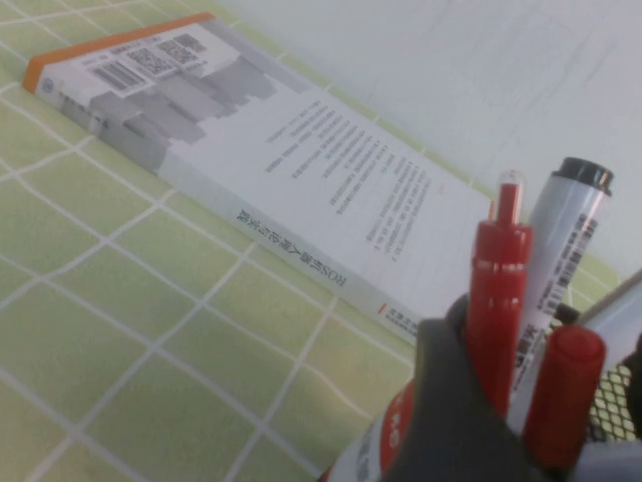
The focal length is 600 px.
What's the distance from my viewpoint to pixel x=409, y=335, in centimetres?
Its depth is about 30 centimetres.
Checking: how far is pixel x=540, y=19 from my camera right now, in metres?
Somewhere near 0.46 metres.
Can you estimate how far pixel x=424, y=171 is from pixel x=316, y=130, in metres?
Looks like 0.09 metres.
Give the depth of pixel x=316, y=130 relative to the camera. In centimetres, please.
I'd estimate 39 centimetres.
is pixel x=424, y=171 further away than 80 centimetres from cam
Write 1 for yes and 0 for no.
0
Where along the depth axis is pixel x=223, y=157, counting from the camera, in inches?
12 inches, roughly.
